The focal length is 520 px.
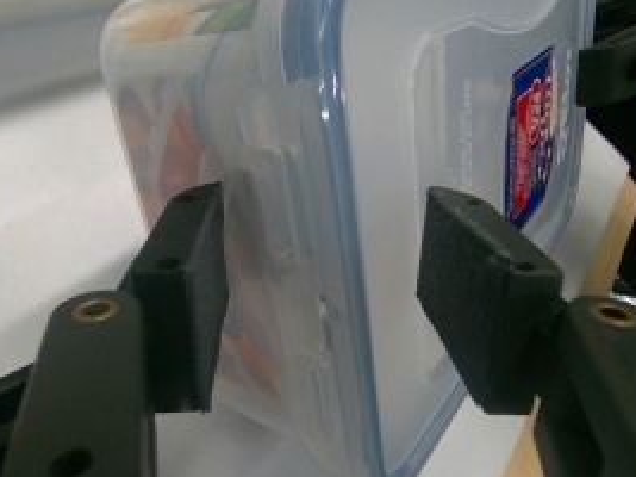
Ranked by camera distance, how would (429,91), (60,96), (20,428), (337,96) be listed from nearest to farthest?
(20,428), (337,96), (429,91), (60,96)

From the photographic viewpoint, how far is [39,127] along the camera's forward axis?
187 mm

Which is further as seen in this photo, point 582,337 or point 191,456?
point 191,456

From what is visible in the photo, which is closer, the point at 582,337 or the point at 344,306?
the point at 582,337

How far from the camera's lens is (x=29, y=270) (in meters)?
0.16

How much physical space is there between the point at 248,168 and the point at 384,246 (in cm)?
3.9

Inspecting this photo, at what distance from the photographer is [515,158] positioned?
0.20m

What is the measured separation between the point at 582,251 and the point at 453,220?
0.30 meters

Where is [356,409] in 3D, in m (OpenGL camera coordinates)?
(0.008, -0.038, -0.116)

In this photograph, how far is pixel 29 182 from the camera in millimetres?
174

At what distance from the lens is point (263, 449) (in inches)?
6.52

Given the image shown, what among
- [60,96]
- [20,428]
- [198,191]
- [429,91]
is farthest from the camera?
[60,96]

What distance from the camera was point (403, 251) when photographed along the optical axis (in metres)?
0.14

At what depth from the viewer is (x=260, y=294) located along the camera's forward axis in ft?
0.42

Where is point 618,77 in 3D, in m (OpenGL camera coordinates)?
(0.111, 0.060, -0.197)

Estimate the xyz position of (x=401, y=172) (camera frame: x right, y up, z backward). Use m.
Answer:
(0.021, 0.017, -0.132)

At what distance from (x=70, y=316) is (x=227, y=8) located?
2.77 inches

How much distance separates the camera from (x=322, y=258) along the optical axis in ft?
0.35

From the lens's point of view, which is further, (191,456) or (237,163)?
(191,456)

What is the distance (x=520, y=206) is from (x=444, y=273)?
0.401 feet

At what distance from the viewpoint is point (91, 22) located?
23.2cm

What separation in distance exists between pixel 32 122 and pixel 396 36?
143 mm

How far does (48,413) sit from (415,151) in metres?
0.11
